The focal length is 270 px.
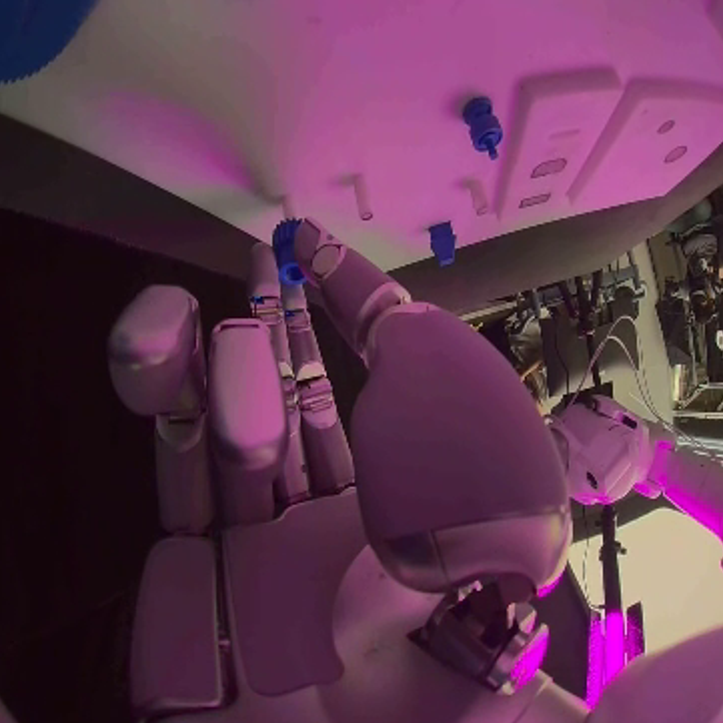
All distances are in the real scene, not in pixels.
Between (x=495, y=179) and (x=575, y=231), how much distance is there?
0.658 feet

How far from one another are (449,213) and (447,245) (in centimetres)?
2.0

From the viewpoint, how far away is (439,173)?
0.137 meters

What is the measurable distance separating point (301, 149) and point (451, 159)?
0.081 m

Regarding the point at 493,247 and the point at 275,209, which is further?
the point at 493,247

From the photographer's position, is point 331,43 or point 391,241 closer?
point 331,43

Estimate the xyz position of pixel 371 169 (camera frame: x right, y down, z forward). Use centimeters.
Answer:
(0.5, -8.0, 12.6)

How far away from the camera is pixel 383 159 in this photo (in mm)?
119

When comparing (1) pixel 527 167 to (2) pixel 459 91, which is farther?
(1) pixel 527 167

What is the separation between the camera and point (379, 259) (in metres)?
0.249

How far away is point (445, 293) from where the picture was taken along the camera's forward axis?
0.435m

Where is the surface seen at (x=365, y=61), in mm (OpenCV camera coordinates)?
(2, -81, 69)

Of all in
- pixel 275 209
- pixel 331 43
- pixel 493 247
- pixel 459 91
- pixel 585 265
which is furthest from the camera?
pixel 585 265

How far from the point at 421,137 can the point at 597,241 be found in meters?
0.377

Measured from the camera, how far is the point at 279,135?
92 millimetres

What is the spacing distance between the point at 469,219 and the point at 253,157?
168 mm

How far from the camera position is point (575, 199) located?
0.517 ft

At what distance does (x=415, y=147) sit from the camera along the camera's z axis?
0.114 m

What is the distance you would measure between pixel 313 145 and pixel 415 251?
15.9 cm

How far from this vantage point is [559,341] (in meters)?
1.213

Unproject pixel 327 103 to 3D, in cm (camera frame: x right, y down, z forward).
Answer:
(-1.3, -7.8, 8.3)

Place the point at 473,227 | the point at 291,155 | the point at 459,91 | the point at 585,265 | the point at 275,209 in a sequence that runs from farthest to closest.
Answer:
1. the point at 585,265
2. the point at 473,227
3. the point at 275,209
4. the point at 291,155
5. the point at 459,91

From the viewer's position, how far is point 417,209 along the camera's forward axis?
0.171 m
